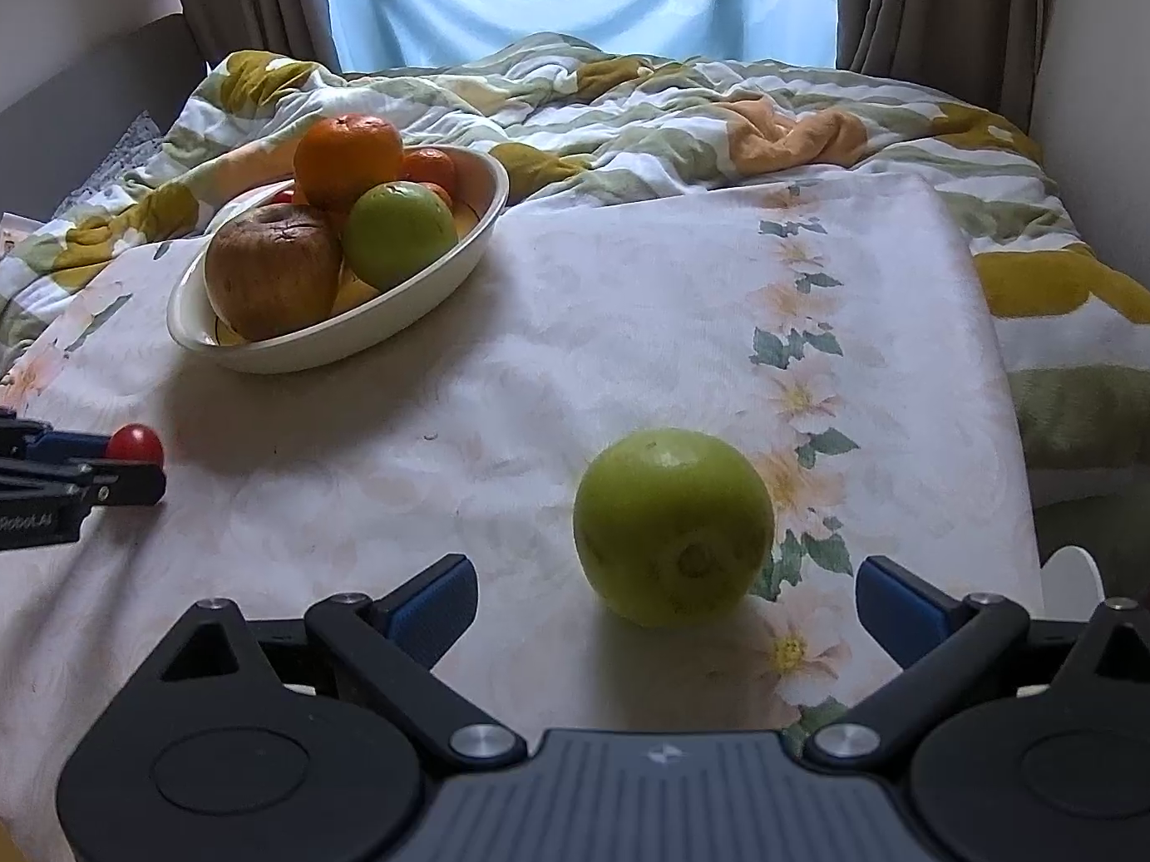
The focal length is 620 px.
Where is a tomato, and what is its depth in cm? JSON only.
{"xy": [134, 441], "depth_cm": 18.8}
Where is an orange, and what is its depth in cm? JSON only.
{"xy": [346, 156], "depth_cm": 24.0}
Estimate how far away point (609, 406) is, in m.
0.226
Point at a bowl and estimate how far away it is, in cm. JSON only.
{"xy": [373, 317], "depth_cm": 23.0}
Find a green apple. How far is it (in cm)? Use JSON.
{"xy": [674, 513], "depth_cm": 14.2}
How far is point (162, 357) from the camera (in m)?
0.269
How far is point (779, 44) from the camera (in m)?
1.266
